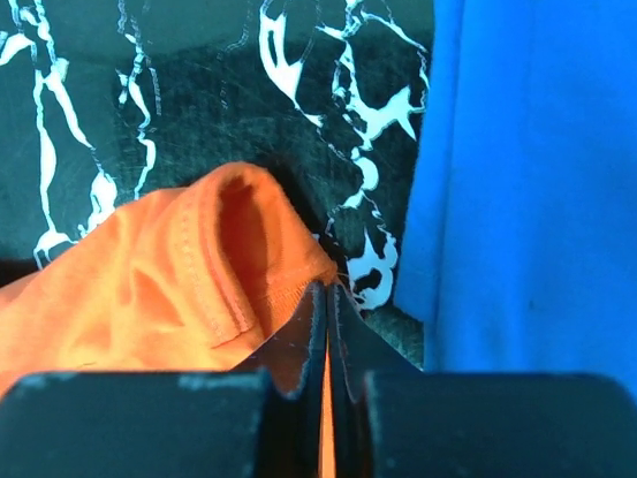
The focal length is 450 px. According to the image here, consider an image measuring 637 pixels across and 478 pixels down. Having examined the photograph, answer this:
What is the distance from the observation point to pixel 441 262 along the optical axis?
0.116 meters

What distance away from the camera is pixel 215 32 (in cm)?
14.4

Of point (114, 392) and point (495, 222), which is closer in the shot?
point (114, 392)

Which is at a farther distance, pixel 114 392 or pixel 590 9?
pixel 590 9

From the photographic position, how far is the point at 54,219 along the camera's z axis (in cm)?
18.5

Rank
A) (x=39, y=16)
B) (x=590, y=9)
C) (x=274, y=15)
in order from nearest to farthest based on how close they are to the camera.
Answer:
(x=590, y=9)
(x=274, y=15)
(x=39, y=16)

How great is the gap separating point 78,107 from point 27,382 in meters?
0.159

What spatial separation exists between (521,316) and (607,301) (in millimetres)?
21

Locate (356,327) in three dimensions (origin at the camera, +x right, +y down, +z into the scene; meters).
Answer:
(0.009, 0.020, 0.103)

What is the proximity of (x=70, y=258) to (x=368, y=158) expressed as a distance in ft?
0.359

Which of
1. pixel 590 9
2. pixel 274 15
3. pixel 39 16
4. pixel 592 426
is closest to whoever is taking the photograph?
pixel 592 426

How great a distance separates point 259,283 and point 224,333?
0.73 inches

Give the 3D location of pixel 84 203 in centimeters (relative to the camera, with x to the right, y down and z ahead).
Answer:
(-9.1, -1.4, 17.8)

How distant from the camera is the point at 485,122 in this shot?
0.104 m

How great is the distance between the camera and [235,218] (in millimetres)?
139

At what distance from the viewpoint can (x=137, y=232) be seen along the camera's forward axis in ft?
0.494

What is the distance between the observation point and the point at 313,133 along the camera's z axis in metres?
0.143

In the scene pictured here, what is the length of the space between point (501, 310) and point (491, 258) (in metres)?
0.016

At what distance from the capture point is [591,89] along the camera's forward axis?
0.323ft

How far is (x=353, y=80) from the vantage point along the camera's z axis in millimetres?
135

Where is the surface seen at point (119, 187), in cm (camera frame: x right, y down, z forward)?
(-7.5, -1.9, 17.1)

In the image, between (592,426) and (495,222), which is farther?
(495,222)

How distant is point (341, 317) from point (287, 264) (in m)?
0.037
